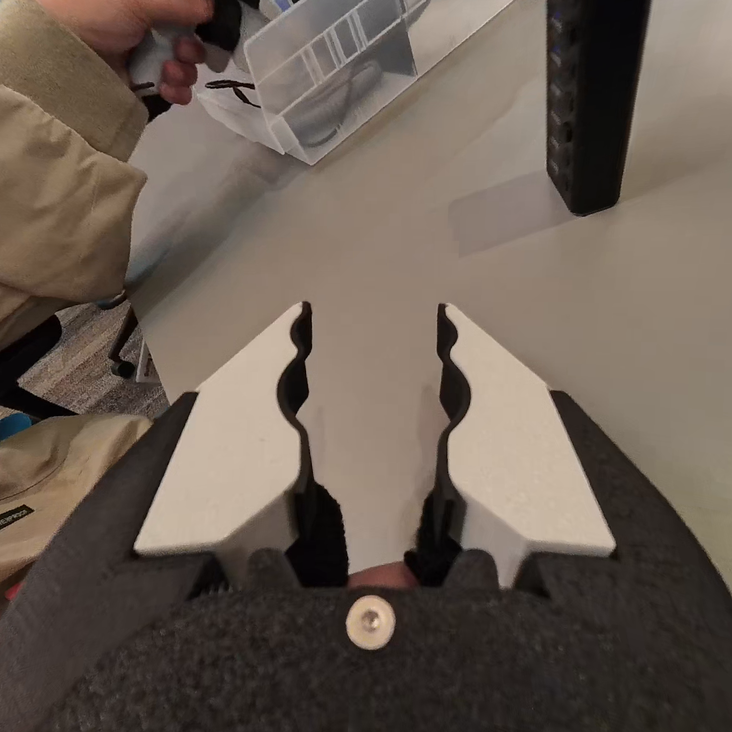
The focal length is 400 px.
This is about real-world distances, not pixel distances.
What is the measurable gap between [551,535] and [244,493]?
51 millimetres

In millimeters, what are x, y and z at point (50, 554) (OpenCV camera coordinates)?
(-47, 28, 64)

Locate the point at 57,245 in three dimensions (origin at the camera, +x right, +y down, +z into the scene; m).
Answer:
(-0.220, -0.087, 0.291)

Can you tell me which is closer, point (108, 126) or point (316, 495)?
point (316, 495)

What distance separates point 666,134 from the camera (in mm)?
211

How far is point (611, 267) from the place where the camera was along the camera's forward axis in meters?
0.185

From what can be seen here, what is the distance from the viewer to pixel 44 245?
0.935ft

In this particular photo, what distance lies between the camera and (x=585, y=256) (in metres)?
0.193

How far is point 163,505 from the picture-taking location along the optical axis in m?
0.070

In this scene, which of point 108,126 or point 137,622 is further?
point 108,126

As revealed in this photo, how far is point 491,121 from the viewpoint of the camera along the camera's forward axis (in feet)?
0.923

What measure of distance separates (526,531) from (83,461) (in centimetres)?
33.8

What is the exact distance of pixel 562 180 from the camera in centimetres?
20.6

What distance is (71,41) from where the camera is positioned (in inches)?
10.45

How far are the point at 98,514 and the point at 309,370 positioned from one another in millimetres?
163

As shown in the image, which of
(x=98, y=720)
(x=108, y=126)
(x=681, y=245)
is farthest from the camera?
(x=108, y=126)

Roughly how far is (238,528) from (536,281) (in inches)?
7.23

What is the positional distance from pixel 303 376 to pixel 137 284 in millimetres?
334

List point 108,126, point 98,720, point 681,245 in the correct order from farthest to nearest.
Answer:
1. point 108,126
2. point 681,245
3. point 98,720

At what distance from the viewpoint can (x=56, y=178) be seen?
0.902 ft

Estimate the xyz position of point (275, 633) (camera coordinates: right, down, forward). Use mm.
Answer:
(-11, 32, 51)

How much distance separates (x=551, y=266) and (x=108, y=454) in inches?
12.62
